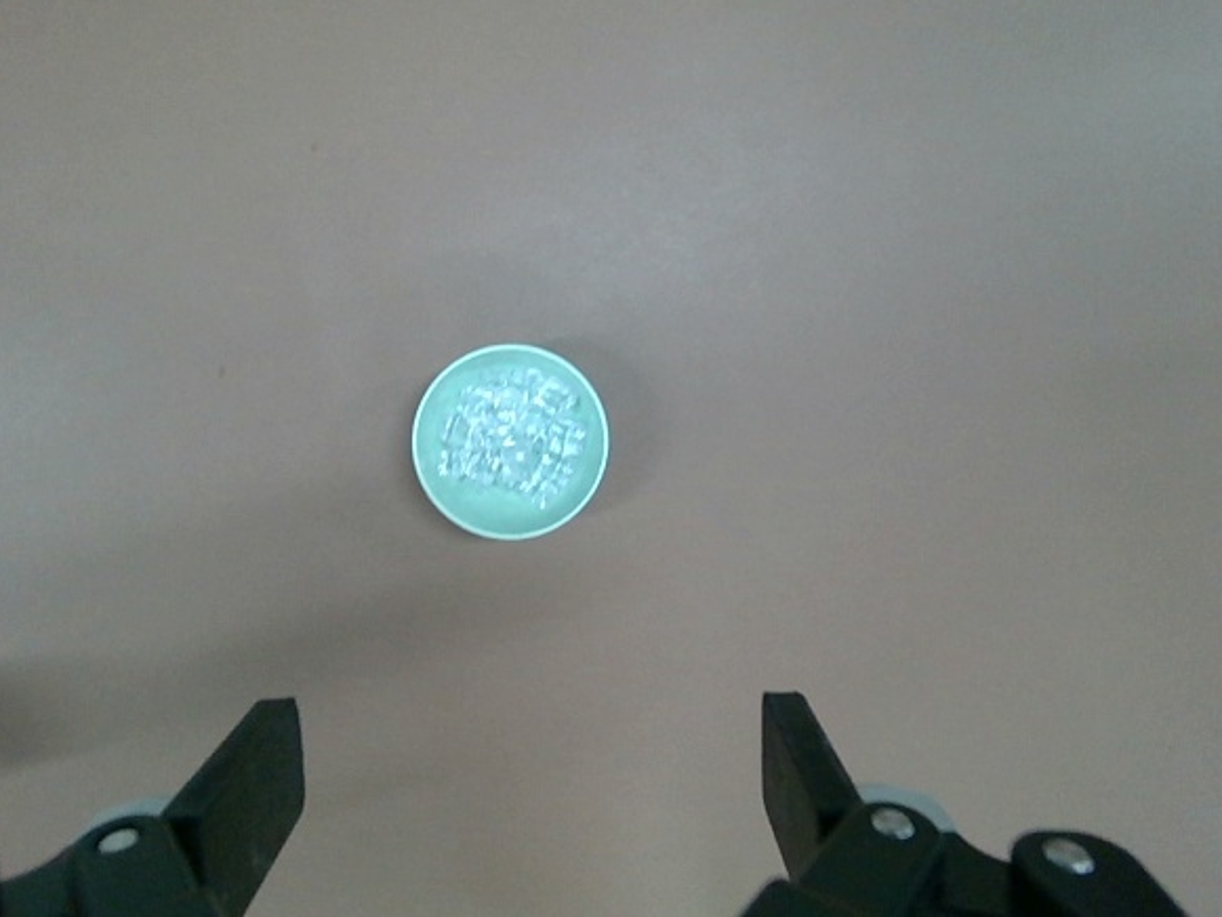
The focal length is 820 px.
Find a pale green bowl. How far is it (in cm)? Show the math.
Position in the image: (503, 516)
Edge pixels: (413, 442), (608, 442)
Size in the image = 608 - 413 = 195 px
Physical size ~ 13.5 cm
Distance = focal length * physical size / size in the image = 820 * 13.5 / 195 = 56.8 cm
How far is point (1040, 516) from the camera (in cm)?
65.0
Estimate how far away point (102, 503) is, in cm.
58.9
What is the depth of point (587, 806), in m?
0.642
